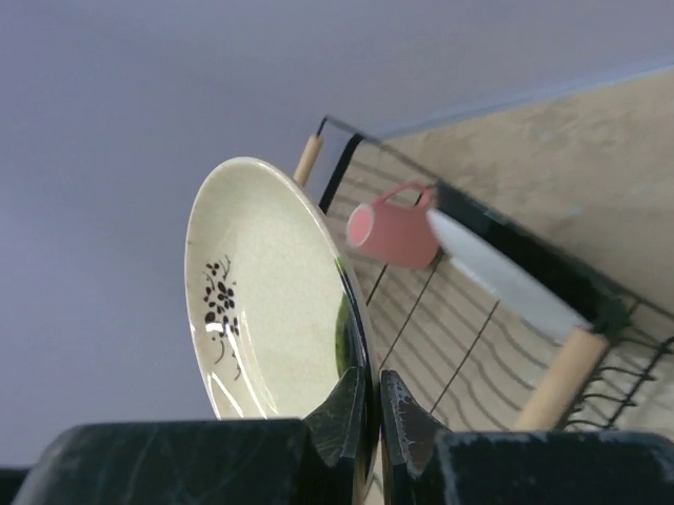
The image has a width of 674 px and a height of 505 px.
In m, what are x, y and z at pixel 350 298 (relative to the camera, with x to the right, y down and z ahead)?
(0.004, 0.014, 0.143)

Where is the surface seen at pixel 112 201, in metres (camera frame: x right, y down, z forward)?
(-0.369, -0.084, 0.792)

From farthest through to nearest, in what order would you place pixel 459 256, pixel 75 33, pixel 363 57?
pixel 75 33 → pixel 363 57 → pixel 459 256

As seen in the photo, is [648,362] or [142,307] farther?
[142,307]

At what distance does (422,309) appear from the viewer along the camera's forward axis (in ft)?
2.065

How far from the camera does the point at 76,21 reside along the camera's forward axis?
749mm

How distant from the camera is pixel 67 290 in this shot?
773mm

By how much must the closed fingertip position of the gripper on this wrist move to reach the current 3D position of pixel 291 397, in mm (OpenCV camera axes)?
(-32, 26, 58)

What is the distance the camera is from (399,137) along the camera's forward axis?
0.794m

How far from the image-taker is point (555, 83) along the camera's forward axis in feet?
1.686

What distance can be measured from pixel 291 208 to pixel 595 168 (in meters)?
0.407

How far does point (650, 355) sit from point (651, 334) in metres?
0.018

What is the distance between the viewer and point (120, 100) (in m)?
0.786

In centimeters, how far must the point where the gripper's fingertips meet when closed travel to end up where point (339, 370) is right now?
3.1

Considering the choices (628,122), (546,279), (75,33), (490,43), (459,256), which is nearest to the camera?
(546,279)

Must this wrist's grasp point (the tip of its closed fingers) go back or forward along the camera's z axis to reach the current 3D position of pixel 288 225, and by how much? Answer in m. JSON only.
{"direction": "forward", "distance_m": 0.042}

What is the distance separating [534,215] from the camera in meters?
0.508

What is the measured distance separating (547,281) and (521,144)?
31.0cm

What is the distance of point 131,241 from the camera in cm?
81.0

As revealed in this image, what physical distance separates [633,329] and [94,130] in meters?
0.805

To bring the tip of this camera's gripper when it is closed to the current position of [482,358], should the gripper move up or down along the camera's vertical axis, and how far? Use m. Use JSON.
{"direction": "down", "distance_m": 0.086}

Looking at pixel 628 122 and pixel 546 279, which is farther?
pixel 628 122

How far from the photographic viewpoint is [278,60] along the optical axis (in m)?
0.691

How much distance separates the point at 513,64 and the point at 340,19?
0.208m

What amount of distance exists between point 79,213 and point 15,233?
8.9 centimetres

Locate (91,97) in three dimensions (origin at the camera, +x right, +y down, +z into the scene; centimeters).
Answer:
(-38.9, -24.7, 76.6)
